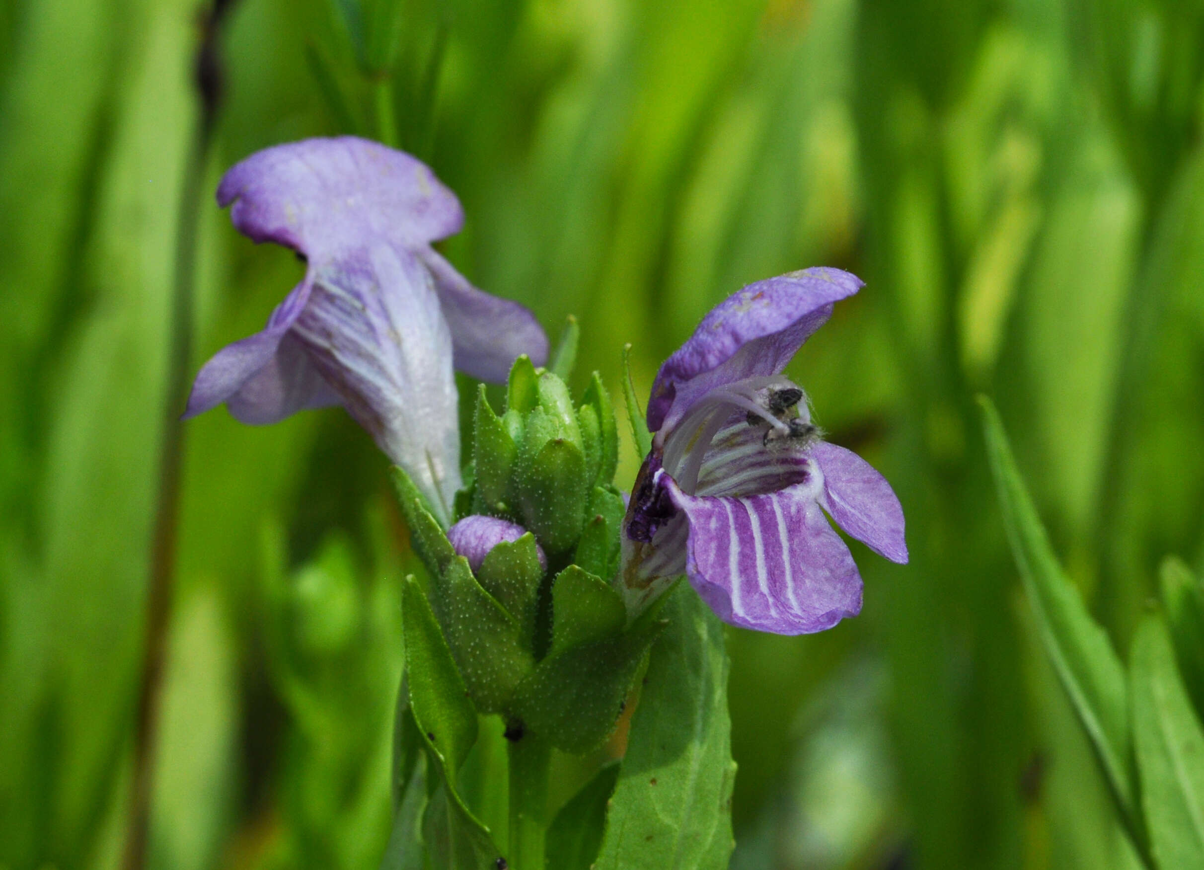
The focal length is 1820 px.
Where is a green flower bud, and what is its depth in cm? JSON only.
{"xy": [554, 492], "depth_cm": 10.5}
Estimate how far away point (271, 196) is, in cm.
11.9
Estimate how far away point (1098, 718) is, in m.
0.127
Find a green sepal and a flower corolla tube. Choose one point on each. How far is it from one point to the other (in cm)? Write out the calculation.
Green sepal: pixel (465, 610), depth ≈ 10.3 cm
Flower corolla tube: pixel (365, 306), depth ≈ 12.1 cm
Difference across the image ≈ 2.0 cm
Depth difference = 12.1 - 10.3 = 1.8 cm
Straight-line distance = sqrt(difference across the image^2 + depth difference^2) = sqrt(2.0^2 + 1.8^2) = 2.7 cm
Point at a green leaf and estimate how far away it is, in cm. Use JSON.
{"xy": [1066, 624], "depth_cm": 12.7}
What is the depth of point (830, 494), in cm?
10.6
